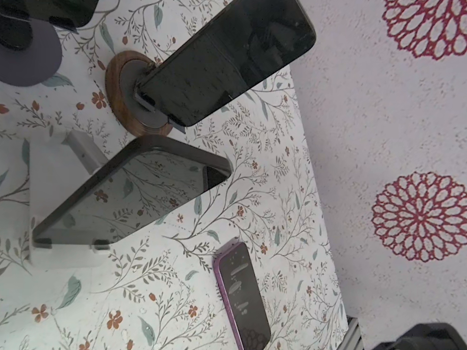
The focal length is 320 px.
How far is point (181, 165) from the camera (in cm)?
16.8
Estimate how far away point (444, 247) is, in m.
0.615
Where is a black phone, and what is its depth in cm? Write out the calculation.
Position in the image: (259, 33)
Opposite edges: (166, 114), (298, 1)
Span in pixels = √((298 - 166)² + (114 - 1)²) = 174 px
Real span ≈ 14.5 cm
Distance = focal length × real span / span in pixels = 320 × 14.5 / 174 = 26.7 cm
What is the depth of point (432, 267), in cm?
63.7
